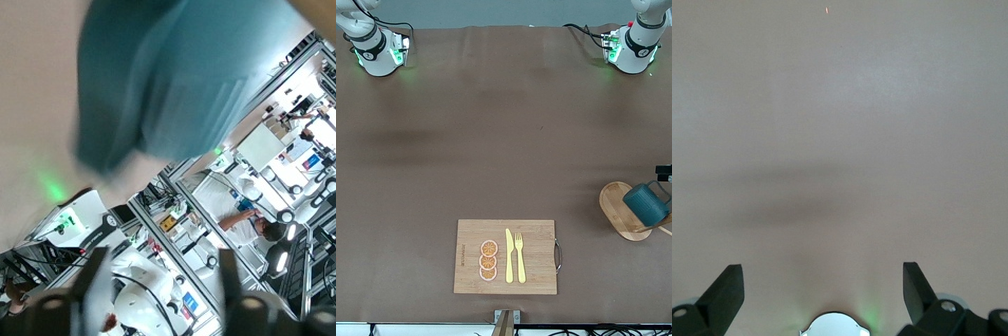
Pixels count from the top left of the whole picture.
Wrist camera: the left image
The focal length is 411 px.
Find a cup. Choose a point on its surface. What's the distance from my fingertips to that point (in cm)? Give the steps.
Where the fingertips would meet: at (163, 286), depth ≈ 16.4 cm
Cup: at (176, 53), depth ≈ 11.5 cm
Ahead = object depth − fingertip depth = 11.5 − 16.4 = -4.9 cm
Right of the fingertips ≈ 0.7 cm
Down from the fingertips ≈ -8.4 cm
Total distance = √(ahead² + right² + down²) = √((-4.9)² + 0.7² + (-8.4)²) = 9.7 cm
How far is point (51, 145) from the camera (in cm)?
76.7
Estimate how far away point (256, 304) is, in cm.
11.6
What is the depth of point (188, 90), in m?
0.12
